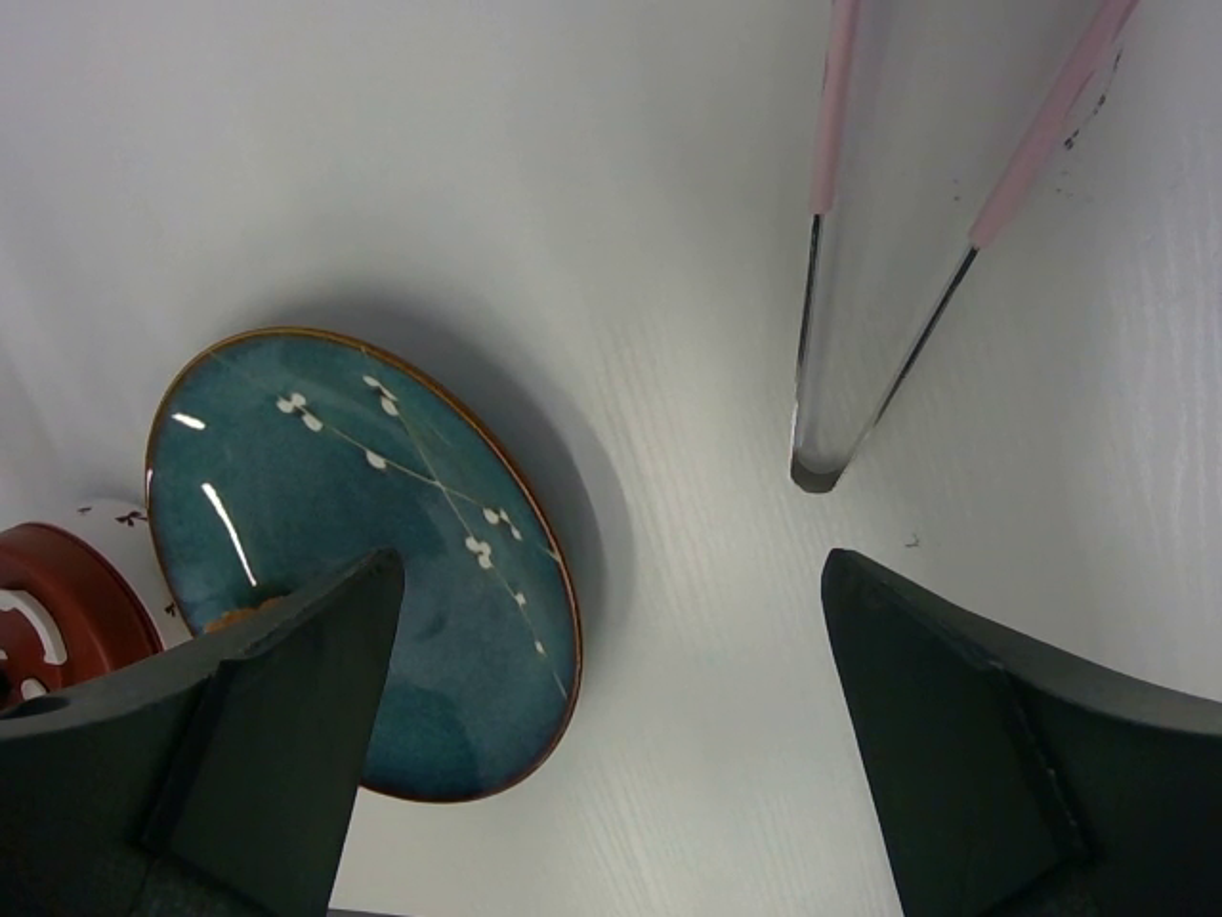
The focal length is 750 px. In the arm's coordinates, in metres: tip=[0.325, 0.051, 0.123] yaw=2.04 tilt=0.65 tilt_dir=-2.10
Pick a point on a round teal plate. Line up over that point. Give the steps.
Round teal plate: at (302, 449)
Spot straight below the gripper: (741, 423)
Offset right in the image ≈ -0.180 m
Offset up in the image ≈ -0.026 m
Image right, in the arm's axes = (cos(yaw), sin(yaw)) = (cos(2.04), sin(2.04)) = (-0.452, 0.892)
Image up, in the arm's axes = (-sin(yaw), cos(yaw)) = (-0.892, -0.452)
Move = offset right × image right + offset up × image up = -0.180 × (-0.452, 0.892) + (-0.026) × (-0.892, -0.452) = (0.105, -0.149) m
Goal = tip + move = (0.325, 0.051) + (0.105, -0.149) = (0.430, -0.098) m
Distance to move = √(0.105² + (-0.149)²) = 0.182 m
Lined up before the move (within 0.02 m)? 0.182 ≥ 0.02, so no
